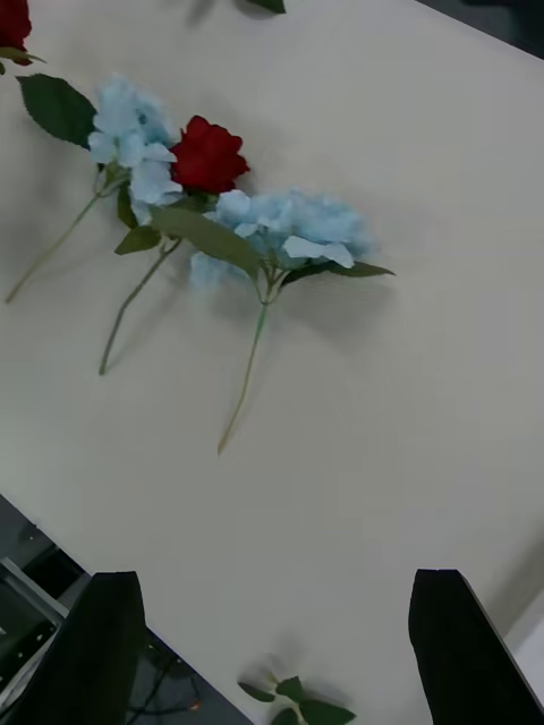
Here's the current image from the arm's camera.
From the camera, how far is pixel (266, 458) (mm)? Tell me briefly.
Close to 479 mm.

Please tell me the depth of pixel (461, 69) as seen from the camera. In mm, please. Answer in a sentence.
It's roughly 431 mm from the lens.

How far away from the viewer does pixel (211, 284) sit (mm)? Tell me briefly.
Depth: 493 mm.

